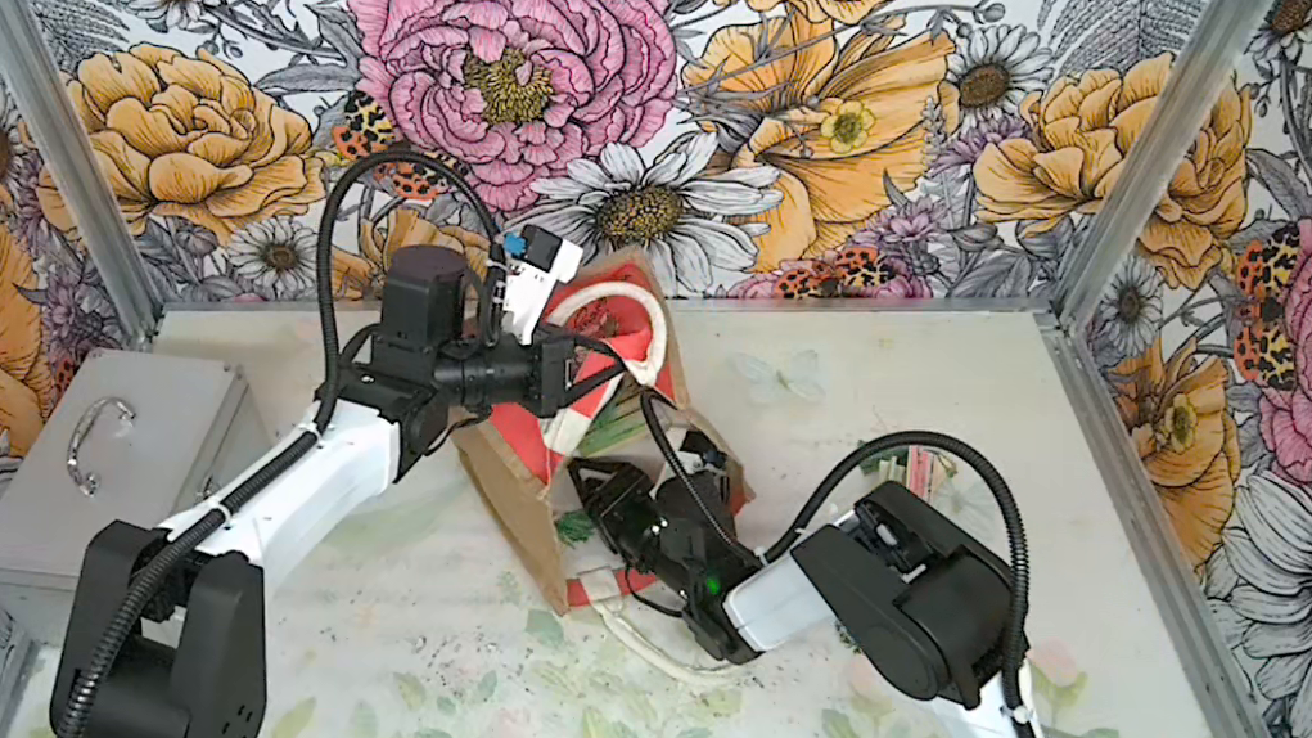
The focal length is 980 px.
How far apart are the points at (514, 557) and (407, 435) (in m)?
0.337
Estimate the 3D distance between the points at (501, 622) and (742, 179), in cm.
56.7
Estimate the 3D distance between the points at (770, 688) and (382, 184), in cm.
69.5
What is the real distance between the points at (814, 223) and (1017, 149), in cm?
23.4
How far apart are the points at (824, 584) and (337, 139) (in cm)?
74.1
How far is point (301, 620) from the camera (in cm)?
96.2
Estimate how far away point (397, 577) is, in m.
0.999
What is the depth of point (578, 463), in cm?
101.6
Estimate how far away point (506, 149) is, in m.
1.099
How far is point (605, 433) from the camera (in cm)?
106.5
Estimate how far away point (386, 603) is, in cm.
97.7
